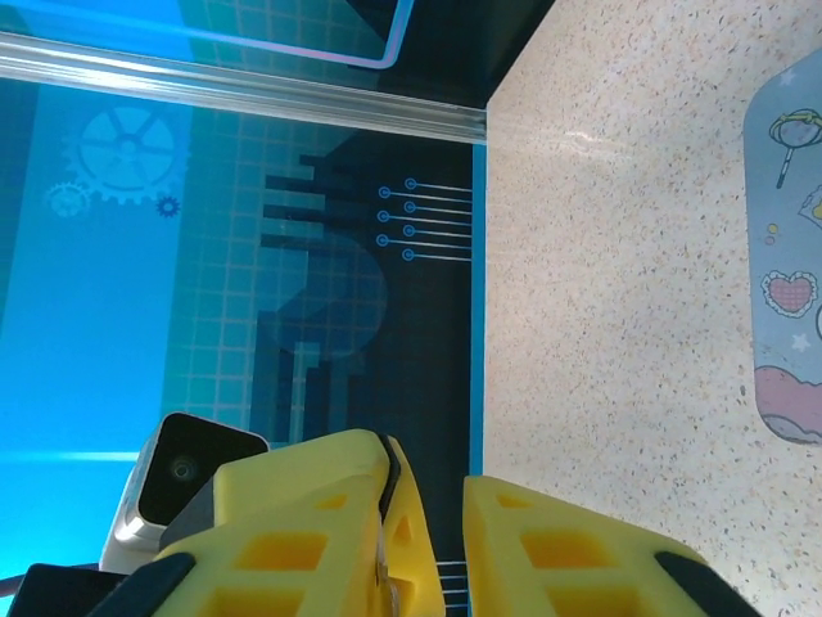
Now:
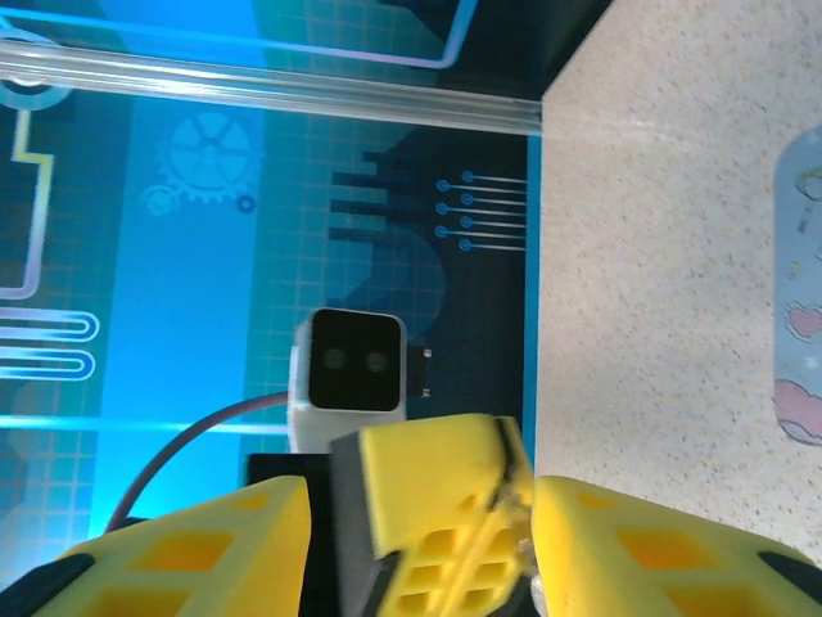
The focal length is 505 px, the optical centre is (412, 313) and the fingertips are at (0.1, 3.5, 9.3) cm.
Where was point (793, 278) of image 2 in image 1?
[772, 243]
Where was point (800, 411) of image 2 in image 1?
[788, 403]
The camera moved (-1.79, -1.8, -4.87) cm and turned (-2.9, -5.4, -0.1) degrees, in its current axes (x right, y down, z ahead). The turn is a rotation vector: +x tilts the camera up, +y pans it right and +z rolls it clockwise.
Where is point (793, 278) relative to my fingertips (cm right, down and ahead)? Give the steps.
Same point in image 1: (772, 243)
Lens distortion: small
With the camera's turn undone = (772, 243) rotated by (2.9, 5.4, 0.1) degrees = (853, 211)
Shift in y = 211 - 278 = -67 px
Pixels from centre = 211 - 313 = -102 px
Depth = (focal length · move down - pixels from centre · move ahead) / shift = (505 · (-1.8) - (-102) · (-4.87)) / (-67) = (-909 - 496.74) / (-67) = -1405.74 / (-67) = 21.0 cm
Right of the camera ≈ 16.1 cm
Down from the camera ≈ -1.5 cm
Offset = (right, down, depth) - fingertips = (16.1, -1.5, 21.0) - (0.1, 3.5, 9.3) = (16.0, -5.0, 11.7) cm
Between the fingers? no
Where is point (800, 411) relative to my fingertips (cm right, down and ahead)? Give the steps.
Same point in image 1: (788, 403)
Lens distortion: small
With the camera's turn undone = (788, 403) rotated by (2.9, 5.4, 0.1) degrees = (864, 384)
Shift in x = 864 - 800 = 64 px
Pixels from centre = 864 - 412 = 452 px
Depth = (focal length · move right - pixels from centre · move ahead) / shift = (505 · (-1.79) - 452 · (-4.87)) / 64 = (-903.95 - (-2201.24)) / 64 = 1297.29 / 64 = 20.3 cm
Right of the camera ≈ 15.8 cm
Down from the camera ≈ 4.0 cm
Offset = (right, down, depth) - fingertips = (15.8, 4.0, 20.3) - (0.1, 3.5, 9.3) = (15.7, 0.5, 11.0) cm
Between the fingers? no
